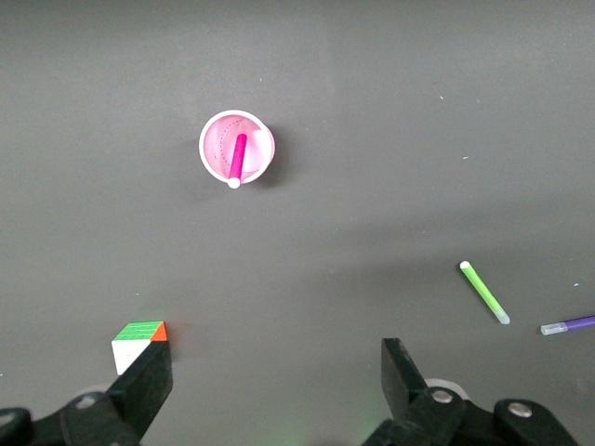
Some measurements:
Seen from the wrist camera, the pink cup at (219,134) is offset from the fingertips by 10 centimetres to the left.
